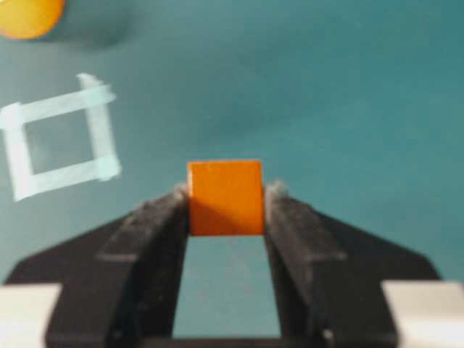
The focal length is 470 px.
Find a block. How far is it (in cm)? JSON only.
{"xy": [225, 196], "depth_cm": 15.2}
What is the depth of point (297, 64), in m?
0.304
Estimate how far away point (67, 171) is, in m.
0.294
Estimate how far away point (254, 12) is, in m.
0.307
